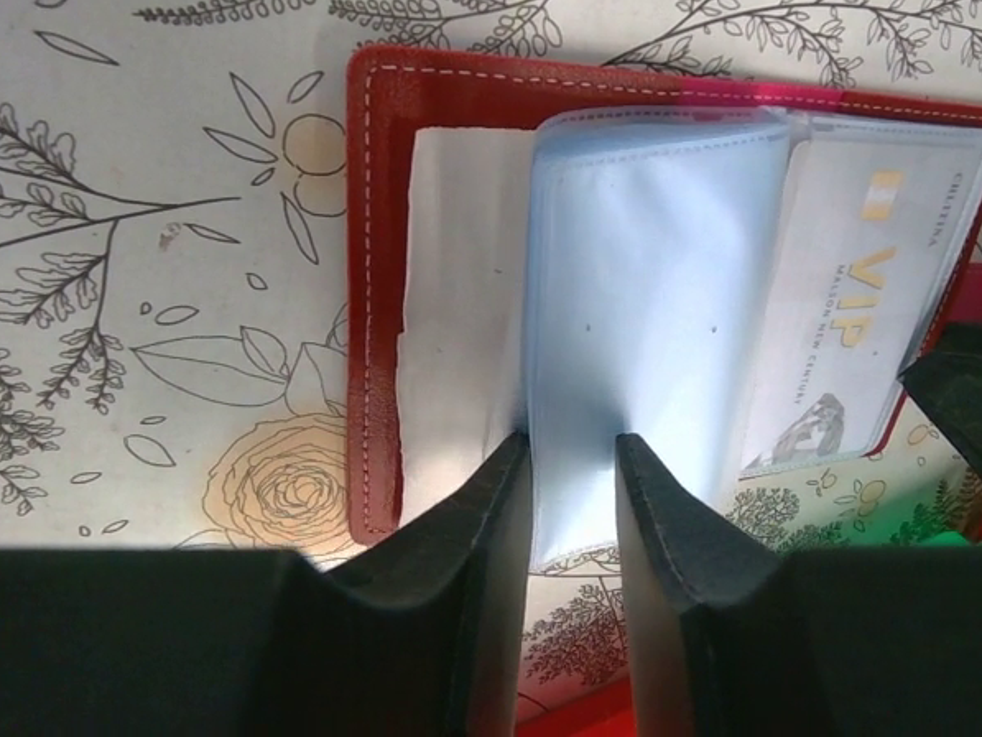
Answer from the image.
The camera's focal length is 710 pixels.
Q1. To centre the pale credit card at (887, 178), which direction would be counterproductive to pan, left or right?
a: left
b: right
A1. a

Q2. From the camera's view, to sweep the pale credit card at (887, 178) away from the gripper, do you sweep to the right?
a: no
b: yes
A2. b

